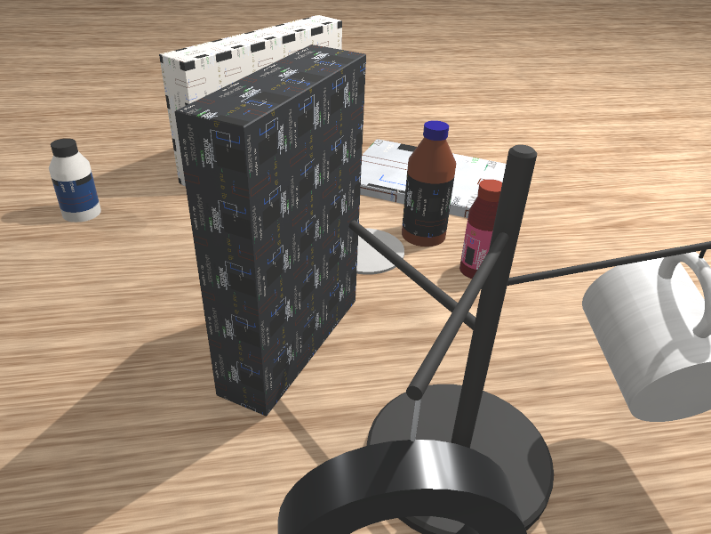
**Question:** Tell me the distance from the viewpoint to the spot at (291,76). Report lengths in cm. Round it. Reply in plain English.
**Answer:** Around 46 centimetres.

**Question:** Estimate depth: the bottle at pixel (428,188). Report lengths in cm. Round it. Reply in plain English.
**Answer:** Roughly 73 centimetres from the viewpoint.

**Question:** Depth of the mug at pixel (656,335) from the viewer, in cm? Round it. Reply in plain English.
**Answer:** Depth: 41 centimetres.

**Question:** I'm trying to tell which is farther from the camera, the spot at (455,141) or the spot at (228,514). Reply in plain English.
**Answer:** The spot at (455,141) lies farther out.

